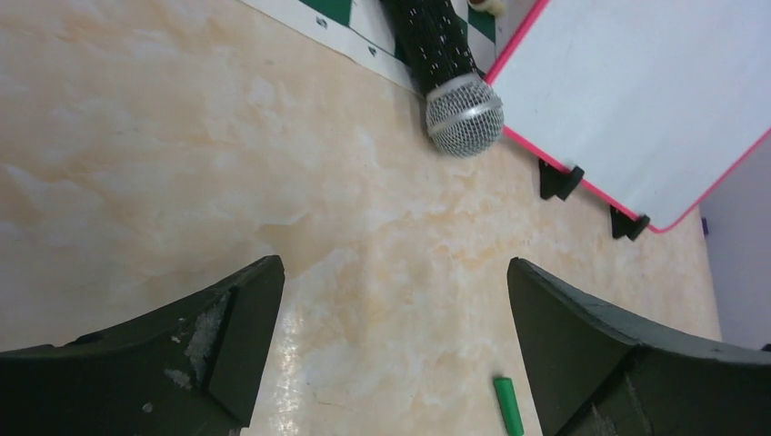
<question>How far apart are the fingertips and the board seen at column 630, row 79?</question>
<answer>285 mm</answer>
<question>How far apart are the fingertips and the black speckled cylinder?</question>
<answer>173 mm</answer>
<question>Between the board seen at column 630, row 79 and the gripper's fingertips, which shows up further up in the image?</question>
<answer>the board seen at column 630, row 79</answer>
